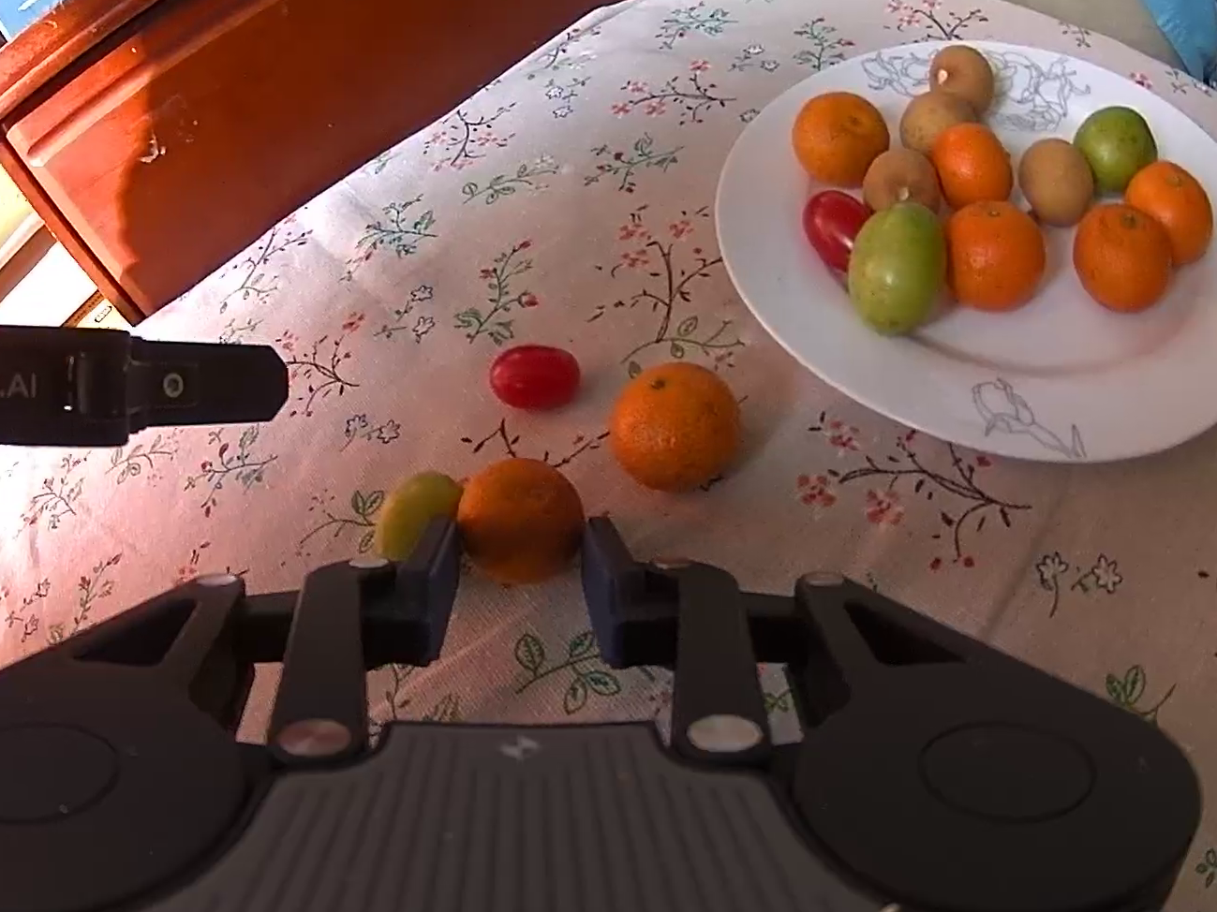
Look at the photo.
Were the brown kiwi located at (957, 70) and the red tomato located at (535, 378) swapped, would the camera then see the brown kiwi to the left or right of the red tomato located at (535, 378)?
left
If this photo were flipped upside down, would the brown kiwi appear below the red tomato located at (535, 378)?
yes
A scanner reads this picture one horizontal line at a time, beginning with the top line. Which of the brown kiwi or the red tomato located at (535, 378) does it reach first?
the brown kiwi
